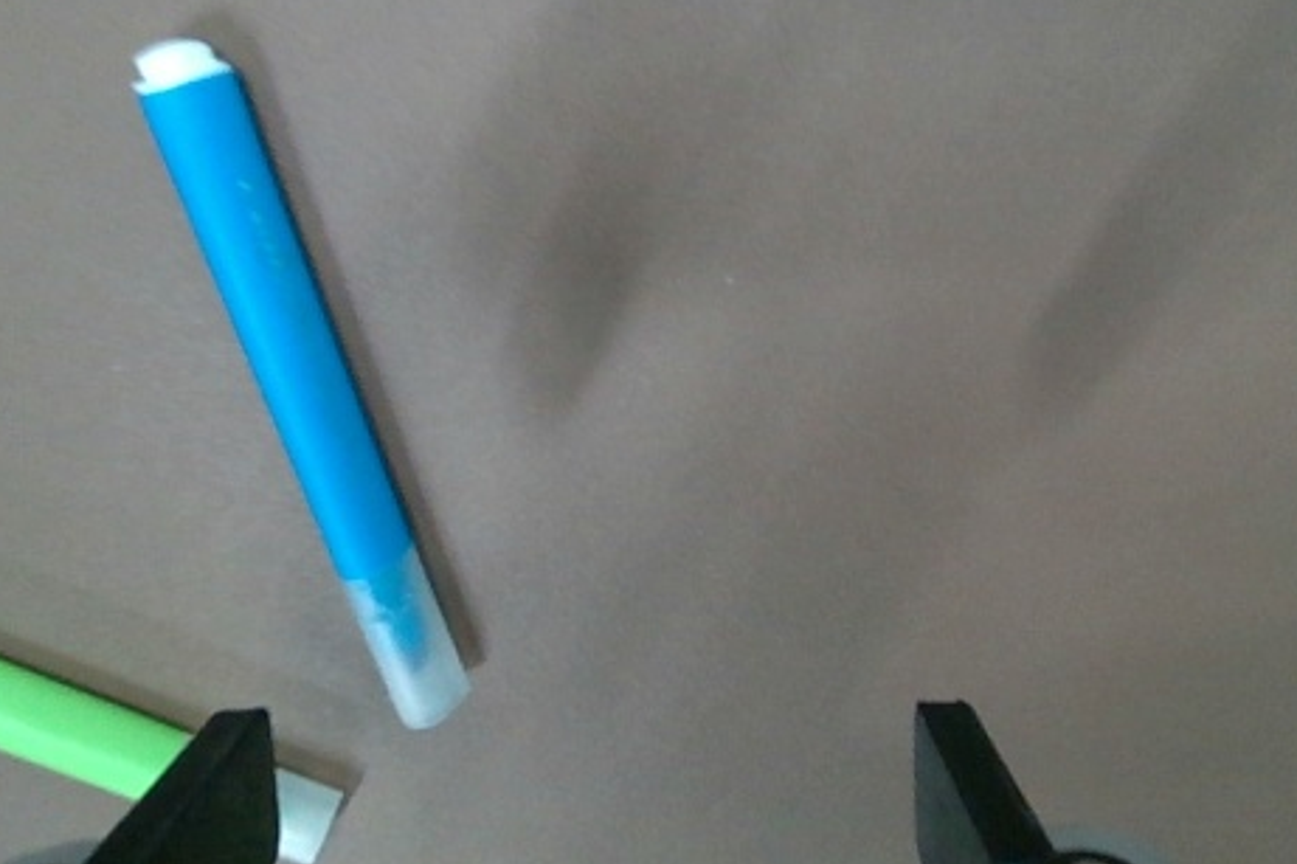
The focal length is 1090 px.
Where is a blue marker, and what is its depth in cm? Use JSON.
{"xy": [195, 105], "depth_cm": 16.9}
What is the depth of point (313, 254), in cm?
18.9
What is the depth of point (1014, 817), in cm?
11.7
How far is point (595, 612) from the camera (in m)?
0.213
